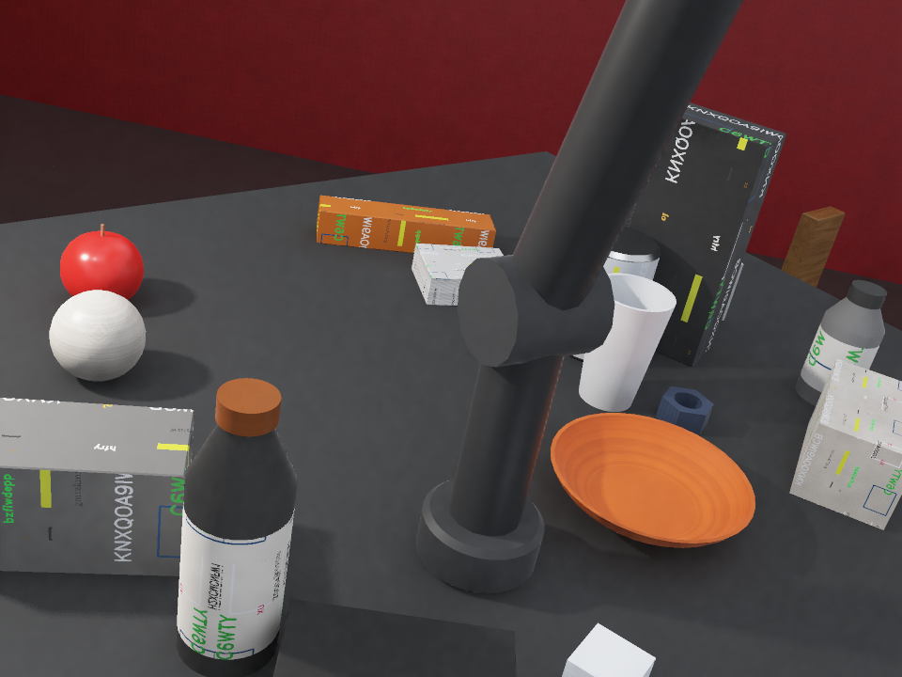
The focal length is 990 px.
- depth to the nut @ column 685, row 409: 31.9 inches.
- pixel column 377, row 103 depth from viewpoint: 143.4 inches.
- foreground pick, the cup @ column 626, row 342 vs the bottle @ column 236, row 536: The bottle.
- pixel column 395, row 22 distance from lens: 137.7 inches.
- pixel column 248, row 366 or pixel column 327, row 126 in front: Pixel column 248, row 366.
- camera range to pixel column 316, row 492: 26.4 inches.
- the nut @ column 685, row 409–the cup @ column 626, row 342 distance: 3.1 inches.
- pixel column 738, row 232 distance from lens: 33.6 inches.
